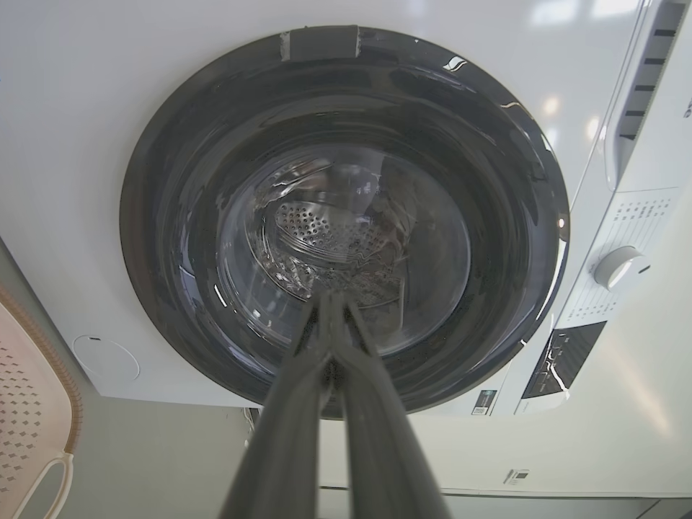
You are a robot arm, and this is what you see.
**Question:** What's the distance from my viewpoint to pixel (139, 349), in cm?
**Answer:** 52.3 centimeters

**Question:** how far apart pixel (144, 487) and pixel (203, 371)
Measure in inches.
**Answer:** 20.7 inches

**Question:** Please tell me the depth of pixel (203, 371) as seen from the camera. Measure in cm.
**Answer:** 46.3 centimeters

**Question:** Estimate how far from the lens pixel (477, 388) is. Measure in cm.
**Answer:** 53.1 centimeters

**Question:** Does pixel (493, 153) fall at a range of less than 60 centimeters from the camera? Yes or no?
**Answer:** yes

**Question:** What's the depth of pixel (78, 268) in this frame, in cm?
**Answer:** 43.3 centimeters

